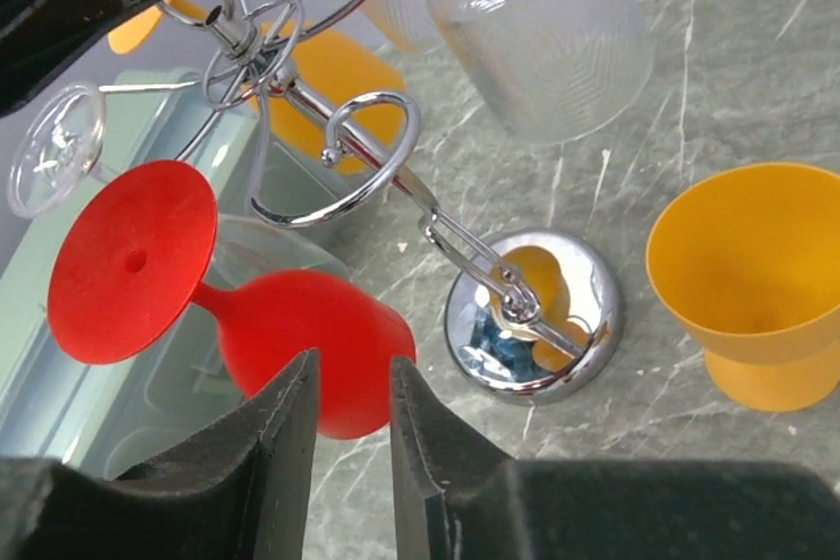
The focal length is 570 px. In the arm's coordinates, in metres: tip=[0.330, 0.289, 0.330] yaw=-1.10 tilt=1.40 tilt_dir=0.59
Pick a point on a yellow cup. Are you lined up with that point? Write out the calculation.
Yellow cup: pixel (765, 243)
Spot straight below the gripper: (651, 505)
Gap right in the image ≈ 0.104 m
Gap up in the image ≈ 0.104 m
Image right, in the arm's axes = (cos(yaw), sin(yaw)) = (cos(-1.10), sin(-1.10)) = (0.454, -0.891)
Image up, in the arm's axes = (-sin(yaw), cos(yaw)) = (0.891, 0.454)
Move = gap right · image right + gap up · image up = 0.104 · (0.454, -0.891) + 0.104 · (0.891, 0.454) = (0.140, -0.045) m
New position = tip + move = (0.330, 0.289) + (0.140, -0.045) = (0.470, 0.244) m
Distance to move = √(0.140² + (-0.045)²) = 0.147 m
Lined up (within 0.02 m)? 0.147 ≥ 0.02, so no
